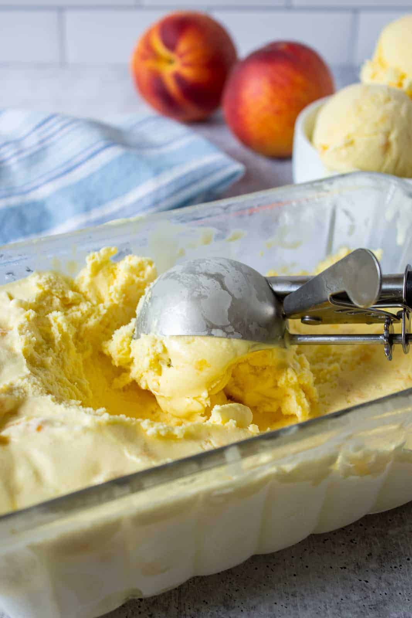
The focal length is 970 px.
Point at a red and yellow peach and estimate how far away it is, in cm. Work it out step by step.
Position in the image: (184, 65)
Edges: (170, 116), (196, 12)
Apparent span = √((196 - 170)² + (116 - 12)²) = 107 px
True span ≈ 7.1 cm
Distance from the camera = focal length × true span / apparent span = 970 × 7.1 / 107 = 64.4 cm
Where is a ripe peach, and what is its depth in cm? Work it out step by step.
Position in the image: (273, 95)
Edges: (241, 141), (307, 47)
Apparent span = √((307 - 241)² + (141 - 47)²) = 115 px
True span ≈ 7.0 cm
Distance from the camera = focal length × true span / apparent span = 970 × 7.0 / 115 = 59.0 cm
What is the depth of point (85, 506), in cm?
35.5
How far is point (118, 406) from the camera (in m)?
0.419
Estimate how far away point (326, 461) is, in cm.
38.2
